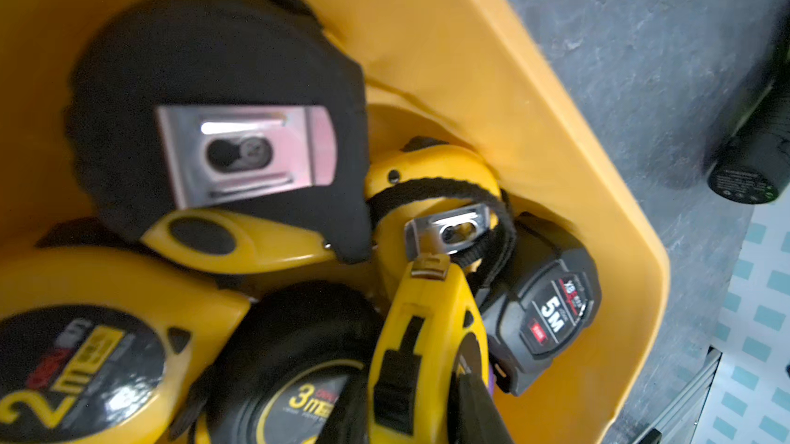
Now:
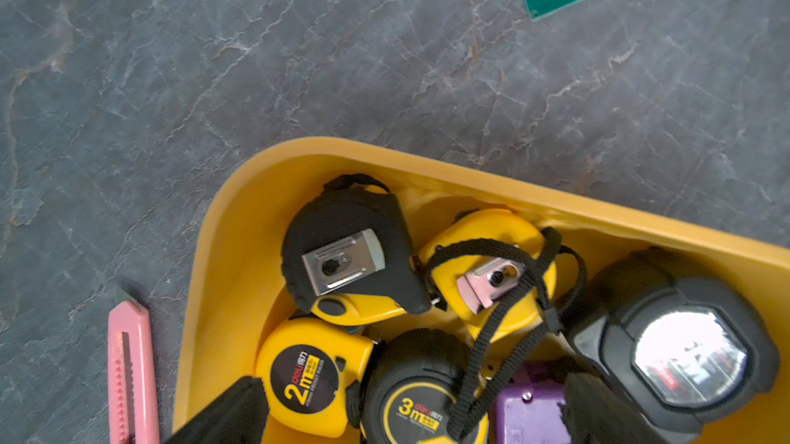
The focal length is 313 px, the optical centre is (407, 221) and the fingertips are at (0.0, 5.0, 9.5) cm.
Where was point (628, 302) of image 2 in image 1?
[524, 277]
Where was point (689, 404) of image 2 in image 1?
[548, 349]
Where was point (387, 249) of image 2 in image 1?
[341, 153]
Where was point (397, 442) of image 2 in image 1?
out of view
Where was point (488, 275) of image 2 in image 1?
[441, 228]
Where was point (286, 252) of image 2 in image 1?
[95, 82]
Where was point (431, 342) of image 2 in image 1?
[343, 304]
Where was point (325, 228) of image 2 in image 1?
[230, 71]
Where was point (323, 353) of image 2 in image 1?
[139, 321]
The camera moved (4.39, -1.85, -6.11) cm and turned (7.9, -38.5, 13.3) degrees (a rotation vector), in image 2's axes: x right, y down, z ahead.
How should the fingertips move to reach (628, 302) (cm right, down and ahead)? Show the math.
Same point in image 1: (524, 277)
Lens distortion: small
Corrected for the turn = (524, 277) rotated by (-7.9, 38.5, -13.3) degrees = (981, 299)
Disparity in x = 981 - 628 = 353 px
Pixels from centre = 981 - 407 = 574 px
Depth = (focal length * move right - pixels from centre * move ahead) / disparity = (313 * 4.39 - 574 * (-6.11)) / 353 = (1374.07 - (-3507.14)) / 353 = 4881.21 / 353 = 13.8 cm
Right of the camera: about 9.7 cm
Down from the camera: about 3.3 cm
From the fingertips = (right, down, depth) - fingertips = (9.7, 3.3, 13.8) - (0.0, 5.0, 9.5) = (9.7, -1.7, 4.3) cm
Between the fingers? no
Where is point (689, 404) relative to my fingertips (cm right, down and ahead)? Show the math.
Same point in image 1: (548, 349)
Lens distortion: small
Corrected for the turn = (548, 349) rotated by (-7.9, 38.5, -13.3) degrees = (1177, 466)
Disparity in x = 1177 - 689 = 488 px
Pixels from centre = 1177 - 407 = 770 px
Depth = (focal length * move right - pixels from centre * move ahead) / disparity = (313 * 4.39 - 770 * (-6.11)) / 488 = (1374.07 - (-4704.7)) / 488 = 6078.77 / 488 = 12.5 cm
Right of the camera: about 11.3 cm
Down from the camera: about 6.9 cm
From the fingertips = (right, down, depth) - fingertips = (11.3, 6.9, 12.5) - (0.0, 5.0, 9.5) = (11.3, 1.9, 3.0) cm
Between the fingers? no
